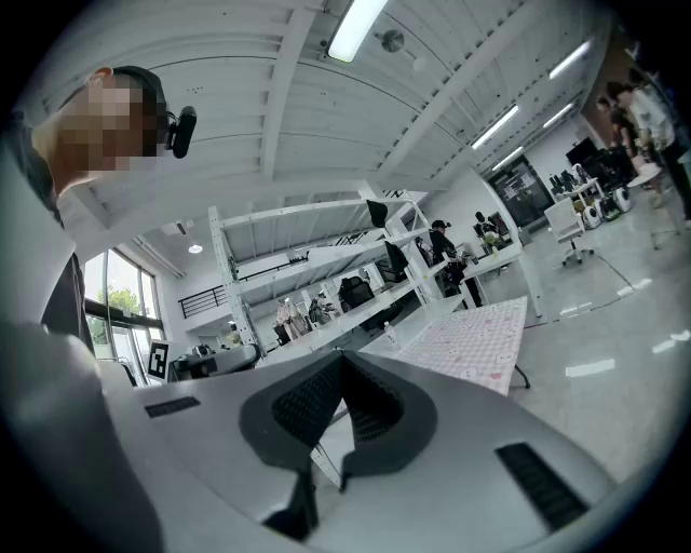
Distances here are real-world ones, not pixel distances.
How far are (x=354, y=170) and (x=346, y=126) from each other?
0.798 meters

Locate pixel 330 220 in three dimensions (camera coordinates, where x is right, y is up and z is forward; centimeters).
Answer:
(-14.8, 48.8, 145.1)

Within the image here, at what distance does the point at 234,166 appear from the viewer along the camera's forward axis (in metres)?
1.336

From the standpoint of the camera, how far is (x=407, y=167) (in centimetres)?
270.4

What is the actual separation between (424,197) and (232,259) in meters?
4.327

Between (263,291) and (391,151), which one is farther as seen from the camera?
(391,151)

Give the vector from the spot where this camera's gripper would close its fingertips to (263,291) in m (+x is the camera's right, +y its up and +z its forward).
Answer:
(-0.581, -0.068, 0.974)

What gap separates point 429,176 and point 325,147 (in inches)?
110.66

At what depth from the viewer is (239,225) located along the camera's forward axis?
868 millimetres

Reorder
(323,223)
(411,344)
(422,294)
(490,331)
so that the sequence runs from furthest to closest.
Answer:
(422,294) → (323,223) → (411,344) → (490,331)

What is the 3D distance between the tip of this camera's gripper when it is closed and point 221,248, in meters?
0.951

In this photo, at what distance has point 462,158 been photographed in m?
2.774

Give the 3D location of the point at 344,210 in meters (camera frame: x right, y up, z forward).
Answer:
(-0.018, 0.559, 1.372)

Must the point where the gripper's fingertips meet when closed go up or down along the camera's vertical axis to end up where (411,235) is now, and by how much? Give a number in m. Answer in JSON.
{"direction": "up", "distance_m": 0.418}

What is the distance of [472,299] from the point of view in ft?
5.517

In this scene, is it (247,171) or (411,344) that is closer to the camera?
(411,344)

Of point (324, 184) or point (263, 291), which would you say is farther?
point (324, 184)

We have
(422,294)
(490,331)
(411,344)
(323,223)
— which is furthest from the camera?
(422,294)

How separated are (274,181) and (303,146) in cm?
52.8

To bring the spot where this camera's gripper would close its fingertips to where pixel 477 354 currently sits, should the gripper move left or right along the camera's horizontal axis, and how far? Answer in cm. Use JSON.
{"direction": "right", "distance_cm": 58.4}

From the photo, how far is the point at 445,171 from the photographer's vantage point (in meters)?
3.141

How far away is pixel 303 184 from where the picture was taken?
1.786 metres

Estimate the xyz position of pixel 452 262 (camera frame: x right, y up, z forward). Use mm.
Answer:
(1152, 120, 1596)

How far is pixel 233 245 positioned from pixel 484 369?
1.572 metres

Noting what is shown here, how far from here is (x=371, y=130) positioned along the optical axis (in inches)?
65.49

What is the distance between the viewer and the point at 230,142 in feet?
3.537

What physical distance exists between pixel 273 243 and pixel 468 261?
93.29 inches
